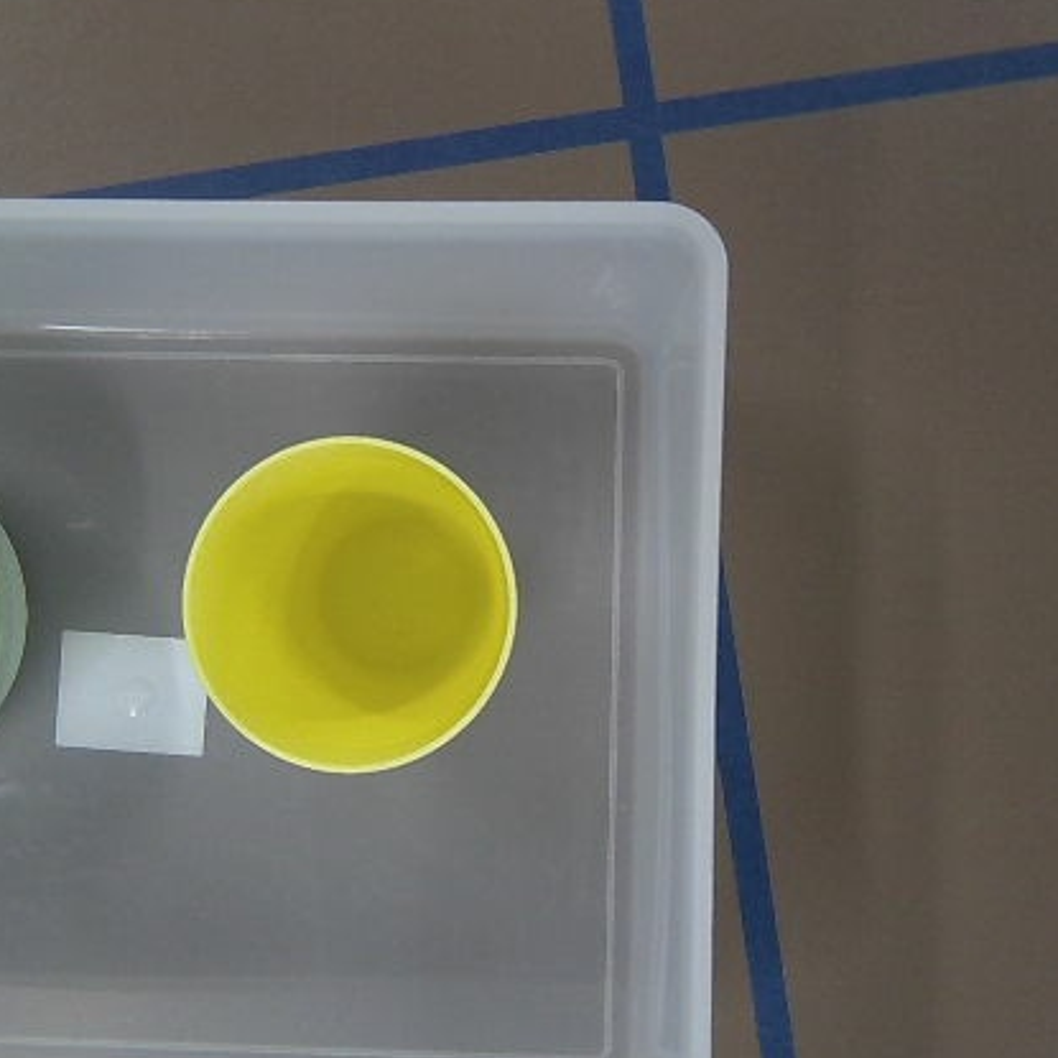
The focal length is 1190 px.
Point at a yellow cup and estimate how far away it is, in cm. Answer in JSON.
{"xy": [347, 602], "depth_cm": 34.8}
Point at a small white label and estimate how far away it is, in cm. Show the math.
Location: (133, 692)
Edges: (128, 751), (137, 634)
Apparent size = √((137 - 128)² + (751 - 634)²) = 117 px
Real size ≈ 3.5 cm
Distance = focal length × real size / apparent size = 1190 × 3.5 / 117 = 35.6 cm
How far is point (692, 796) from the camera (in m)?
0.250
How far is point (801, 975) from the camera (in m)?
0.348
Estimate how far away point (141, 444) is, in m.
0.358
